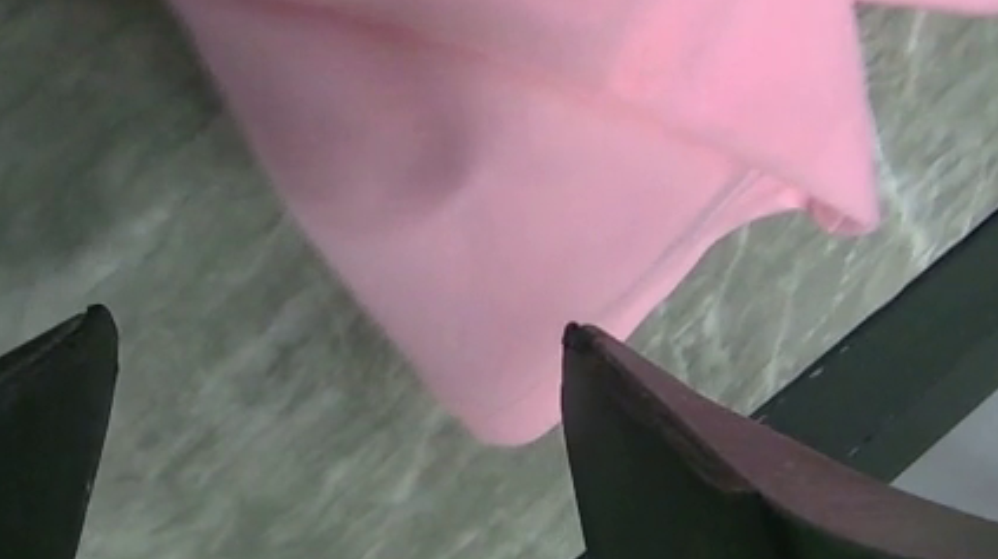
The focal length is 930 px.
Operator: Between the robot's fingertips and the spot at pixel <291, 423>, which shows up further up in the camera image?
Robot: The robot's fingertips are further up in the camera image.
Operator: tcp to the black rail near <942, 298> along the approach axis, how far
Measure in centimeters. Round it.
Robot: 11 centimeters from the fingertips.
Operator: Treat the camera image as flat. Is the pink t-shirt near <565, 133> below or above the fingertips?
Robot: The pink t-shirt near <565, 133> appears above the fingertips in the camera image.
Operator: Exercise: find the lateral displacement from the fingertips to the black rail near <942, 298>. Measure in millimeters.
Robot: About 211 millimeters right.
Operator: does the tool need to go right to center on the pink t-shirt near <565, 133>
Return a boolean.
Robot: True
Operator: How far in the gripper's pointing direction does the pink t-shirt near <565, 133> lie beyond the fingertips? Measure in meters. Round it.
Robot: Around 0.05 meters to go.
